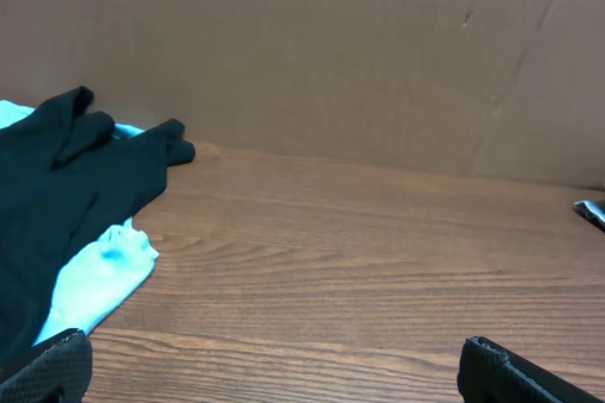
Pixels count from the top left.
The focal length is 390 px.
How far does the hand need to go straight ahead to be even with the black cloth at (4,208)? Answer in centimeters. Roughly is fine. Number only.
Answer: 24
Am I to the right of the black cloth at (4,208), meaning I should slide left? Reply YES or NO.
Answer: YES
